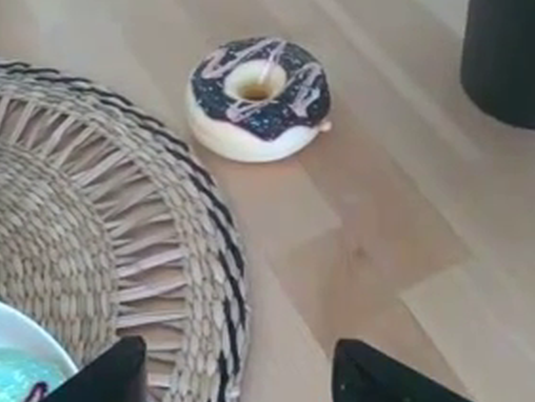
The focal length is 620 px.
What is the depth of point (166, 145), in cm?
35.6
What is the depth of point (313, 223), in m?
0.324
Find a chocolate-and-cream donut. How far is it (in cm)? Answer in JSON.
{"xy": [257, 84], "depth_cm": 34.8}
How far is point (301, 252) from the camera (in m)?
0.316
